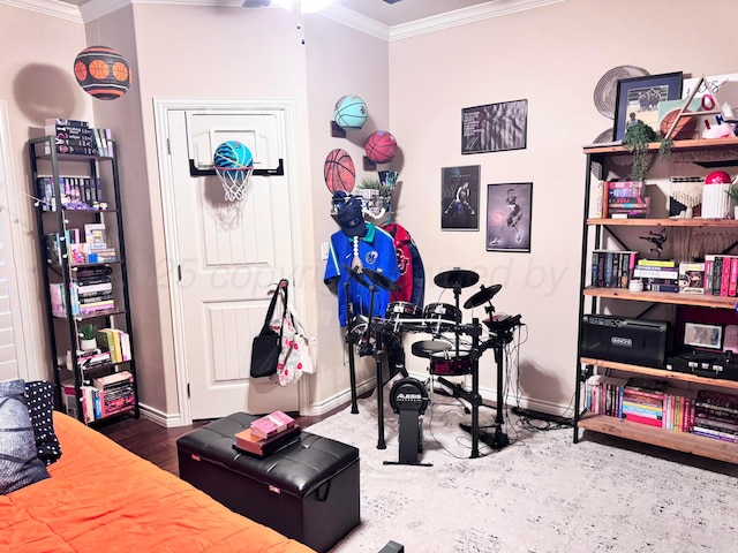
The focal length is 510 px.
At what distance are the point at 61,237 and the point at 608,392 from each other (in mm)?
3586

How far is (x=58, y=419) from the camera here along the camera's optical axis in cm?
230

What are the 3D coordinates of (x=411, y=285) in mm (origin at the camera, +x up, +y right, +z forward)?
(-69, 338, 4059)

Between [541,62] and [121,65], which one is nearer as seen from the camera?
[121,65]

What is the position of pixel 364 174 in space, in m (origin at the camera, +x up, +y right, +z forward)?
(0.81, -0.03, 4.03)

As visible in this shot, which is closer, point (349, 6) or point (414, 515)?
point (414, 515)

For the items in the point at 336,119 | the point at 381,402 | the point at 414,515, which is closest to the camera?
the point at 414,515

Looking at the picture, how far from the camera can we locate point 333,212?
3.72m

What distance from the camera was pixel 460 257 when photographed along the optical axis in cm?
395

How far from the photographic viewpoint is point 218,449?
2332 mm

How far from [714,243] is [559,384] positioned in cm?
132

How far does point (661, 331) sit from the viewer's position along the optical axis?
283 cm

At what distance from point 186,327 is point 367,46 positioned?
251cm

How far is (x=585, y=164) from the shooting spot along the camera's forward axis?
10.9 ft

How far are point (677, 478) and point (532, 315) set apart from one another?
1.32 meters

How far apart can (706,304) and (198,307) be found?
121 inches

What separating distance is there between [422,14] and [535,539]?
3468 millimetres

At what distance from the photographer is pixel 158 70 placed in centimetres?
321

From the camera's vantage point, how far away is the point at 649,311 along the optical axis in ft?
10.4

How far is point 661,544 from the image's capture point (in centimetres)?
221

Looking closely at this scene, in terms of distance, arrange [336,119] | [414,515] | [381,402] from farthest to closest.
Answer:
[336,119] > [381,402] > [414,515]

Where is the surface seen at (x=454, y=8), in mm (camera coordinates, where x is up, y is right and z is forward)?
(1922, 616, 3621)

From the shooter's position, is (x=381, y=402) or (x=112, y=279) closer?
(x=381, y=402)
